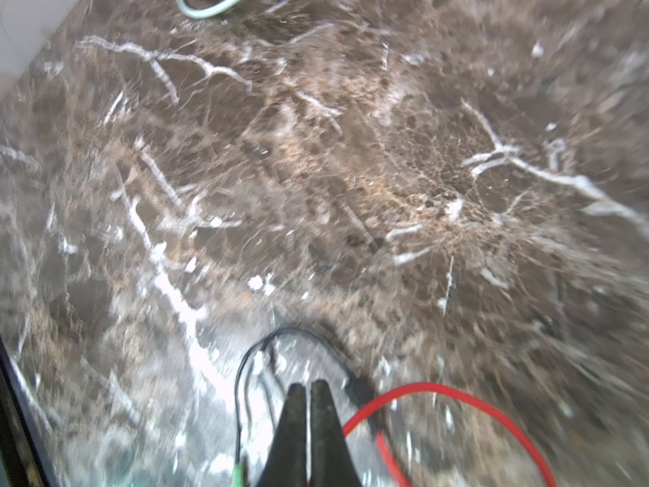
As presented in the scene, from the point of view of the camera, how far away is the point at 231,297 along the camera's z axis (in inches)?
8.20

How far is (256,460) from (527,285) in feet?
0.644

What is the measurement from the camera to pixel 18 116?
1.136 ft

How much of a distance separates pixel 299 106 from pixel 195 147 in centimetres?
10.6

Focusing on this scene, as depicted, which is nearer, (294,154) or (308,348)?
(308,348)

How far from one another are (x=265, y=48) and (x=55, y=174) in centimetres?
27.6

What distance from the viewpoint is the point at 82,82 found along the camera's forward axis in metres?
0.325

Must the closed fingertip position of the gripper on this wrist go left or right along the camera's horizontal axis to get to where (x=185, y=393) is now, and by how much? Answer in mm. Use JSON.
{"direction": "left", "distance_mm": 97}

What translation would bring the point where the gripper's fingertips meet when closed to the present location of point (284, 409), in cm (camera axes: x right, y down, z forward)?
(-0.5, -0.5, -1.6)

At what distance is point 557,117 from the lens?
0.183m

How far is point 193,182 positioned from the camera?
24.4 cm

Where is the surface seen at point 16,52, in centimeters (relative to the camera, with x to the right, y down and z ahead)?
(-48.5, -28.1, 39.7)

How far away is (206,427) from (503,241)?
9.03 inches

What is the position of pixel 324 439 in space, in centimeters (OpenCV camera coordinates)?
(0.0, 4.5, 6.7)

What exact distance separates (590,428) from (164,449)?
260 millimetres

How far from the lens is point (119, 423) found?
0.679 ft

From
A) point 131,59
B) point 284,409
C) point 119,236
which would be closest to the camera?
point 284,409

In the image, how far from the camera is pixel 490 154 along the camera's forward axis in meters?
0.188

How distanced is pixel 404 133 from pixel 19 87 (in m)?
0.537

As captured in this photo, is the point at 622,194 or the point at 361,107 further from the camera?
the point at 361,107

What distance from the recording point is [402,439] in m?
0.162

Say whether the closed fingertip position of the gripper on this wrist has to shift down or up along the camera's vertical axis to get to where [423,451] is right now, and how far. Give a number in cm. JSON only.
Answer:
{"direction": "down", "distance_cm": 6.0}

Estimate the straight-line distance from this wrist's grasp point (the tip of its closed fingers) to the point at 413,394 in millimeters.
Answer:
99

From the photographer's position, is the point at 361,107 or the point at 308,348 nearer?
the point at 308,348

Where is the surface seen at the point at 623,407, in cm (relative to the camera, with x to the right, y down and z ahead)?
(14.7, 7.6, 14.5)

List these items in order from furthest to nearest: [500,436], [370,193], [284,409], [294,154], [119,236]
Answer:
[119,236] > [294,154] > [370,193] > [500,436] > [284,409]

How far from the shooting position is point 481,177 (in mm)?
186
